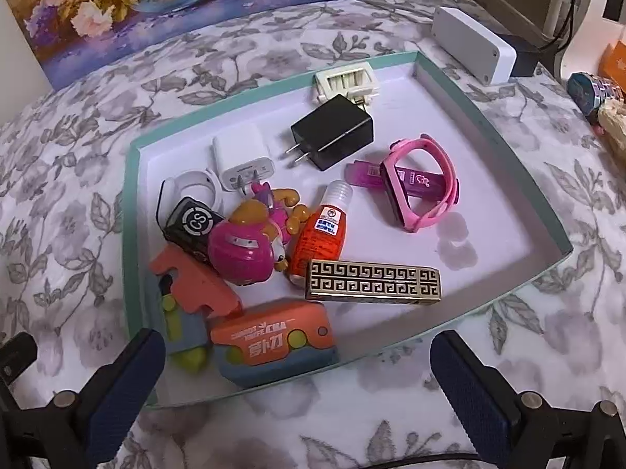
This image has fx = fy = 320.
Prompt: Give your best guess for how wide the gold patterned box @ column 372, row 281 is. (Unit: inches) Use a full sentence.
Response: The estimated width of the gold patterned box @ column 372, row 281 is 0.9 in.

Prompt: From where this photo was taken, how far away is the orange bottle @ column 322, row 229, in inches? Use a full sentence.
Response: The range from the camera to the orange bottle @ column 322, row 229 is 7.6 in.

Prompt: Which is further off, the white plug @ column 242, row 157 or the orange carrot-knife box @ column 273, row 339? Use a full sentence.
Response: Between the white plug @ column 242, row 157 and the orange carrot-knife box @ column 273, row 339, the more distant from the lens is the white plug.

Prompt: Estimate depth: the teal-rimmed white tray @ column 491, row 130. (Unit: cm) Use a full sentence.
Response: From the viewpoint of this photo, the teal-rimmed white tray @ column 491, row 130 is 20.4 cm away.

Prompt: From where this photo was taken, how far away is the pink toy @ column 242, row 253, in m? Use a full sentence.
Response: Measured from the camera, the pink toy @ column 242, row 253 is 0.152 m away.

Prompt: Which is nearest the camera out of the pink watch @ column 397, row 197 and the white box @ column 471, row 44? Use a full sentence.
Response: In this photo, of the pink watch @ column 397, row 197 and the white box @ column 471, row 44, the one closer to the camera is the pink watch.

